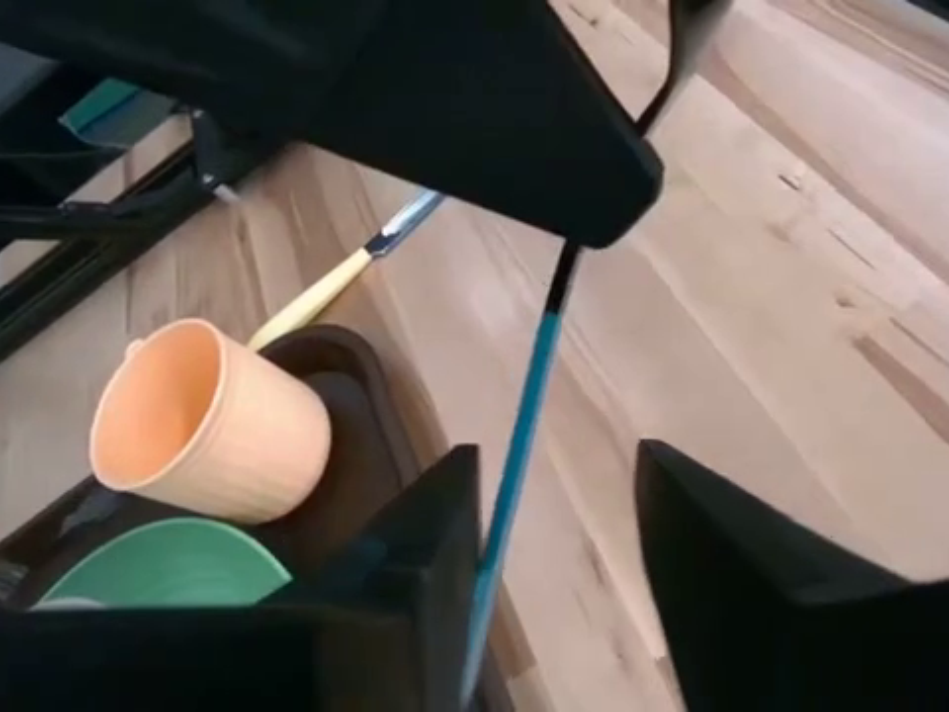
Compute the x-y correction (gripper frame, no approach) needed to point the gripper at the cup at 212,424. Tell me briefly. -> You'd move 133 mm left and 70 mm down.
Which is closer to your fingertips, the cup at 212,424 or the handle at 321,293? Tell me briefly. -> The cup is closer.
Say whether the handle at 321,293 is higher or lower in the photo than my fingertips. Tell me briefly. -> In the photo, the handle at 321,293 appears higher than the fingertips.
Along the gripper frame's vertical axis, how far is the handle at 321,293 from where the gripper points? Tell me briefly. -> Shift 51 mm down.
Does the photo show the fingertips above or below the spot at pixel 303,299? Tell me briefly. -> In the photo, the fingertips are below the spot at pixel 303,299.
